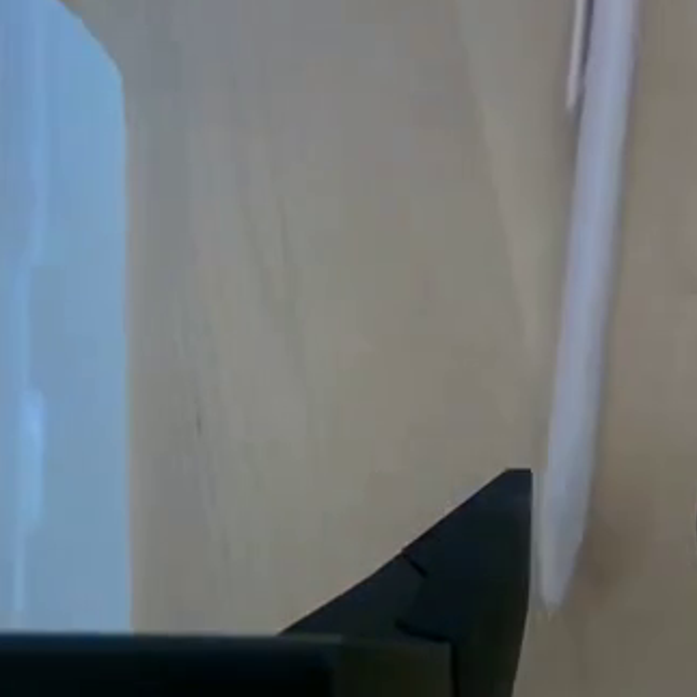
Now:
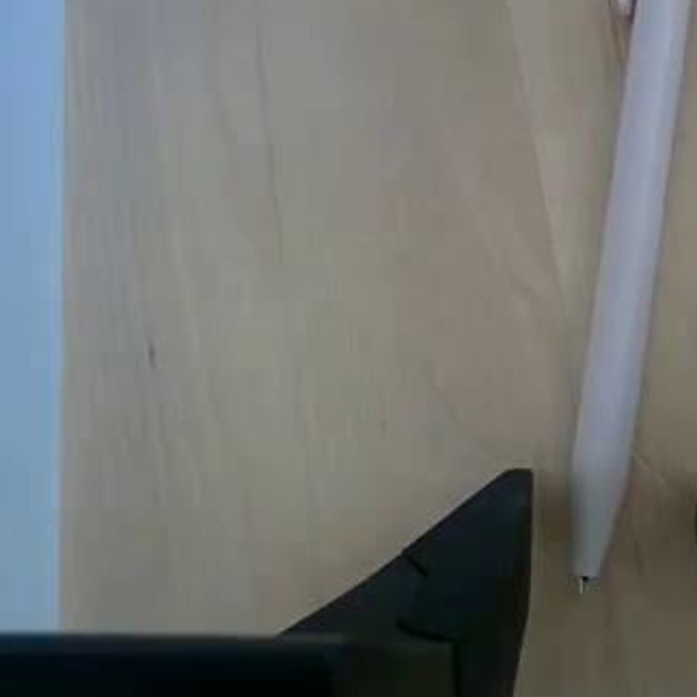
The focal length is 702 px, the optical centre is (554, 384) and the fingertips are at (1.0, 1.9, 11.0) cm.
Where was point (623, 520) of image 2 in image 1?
[587, 547]
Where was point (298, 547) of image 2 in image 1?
[318, 576]
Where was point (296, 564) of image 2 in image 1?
[317, 590]
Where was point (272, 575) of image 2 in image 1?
[297, 598]
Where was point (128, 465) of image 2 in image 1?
[181, 513]
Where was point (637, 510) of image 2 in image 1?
[597, 538]
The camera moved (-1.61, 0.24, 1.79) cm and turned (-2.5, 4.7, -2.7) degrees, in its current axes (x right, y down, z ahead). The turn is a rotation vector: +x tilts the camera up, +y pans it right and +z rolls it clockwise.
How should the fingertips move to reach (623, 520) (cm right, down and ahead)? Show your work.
In image 1: (587, 547)
Lens distortion: small
With the camera's turn undone = (587, 547) rotated by (2.5, -4.7, 2.7) degrees = (522, 515)
Disparity in x = 522 - 623 = -101 px
Pixels from centre = 522 - 554 = -32 px
Depth = (focal length * move right - pixels from centre * move ahead) / disparity = (702 * (-1.61) - (-32) * 1.79) / (-101) = (-1130.22 - (-57.28)) / (-101) = -1072.94 / (-101) = 10.6 cm
Right of the camera = (x - centre x) * depth / focal length = (623 - 554) * 10.6 / 702 = 1.0 cm
Down from the camera = (y - centre y) * depth / focal length = (520 - 384) * 10.6 / 702 = 2.1 cm
From the fingertips = (right, down, depth) - fingertips = (1.0, 2.1, 10.6) - (1.0, 1.9, 11.0) = (0.0, 0.2, -0.4) cm
If I closed now, would that point be between the fingertips? yes
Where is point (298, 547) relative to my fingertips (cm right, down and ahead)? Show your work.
In image 1: (318, 576)
Lens distortion: small
With the camera's turn undone = (318, 576) rotated by (2.5, -4.7, 2.7) degrees = (247, 536)
Disparity in x = 247 - 298 = -51 px
Pixels from centre = 247 - 554 = -307 px
Depth = (focal length * move right - pixels from centre * move ahead) / disparity = (702 * (-1.61) - (-307) * 1.79) / (-51) = (-1130.22 - (-549.53)) / (-51) = -580.69 / (-51) = 11.4 cm
Right of the camera = (x - centre x) * depth / focal length = (298 - 554) * 11.4 / 702 = -4.2 cm
Down from the camera = (y - centre y) * depth / focal length = (547 - 384) * 11.4 / 702 = 2.6 cm
From the fingertips = (right, down, depth) - fingertips = (-4.2, 2.6, 11.4) - (1.0, 1.9, 11.0) = (-5.2, 0.7, 0.4) cm
If I closed now, would that point be between the fingertips? no
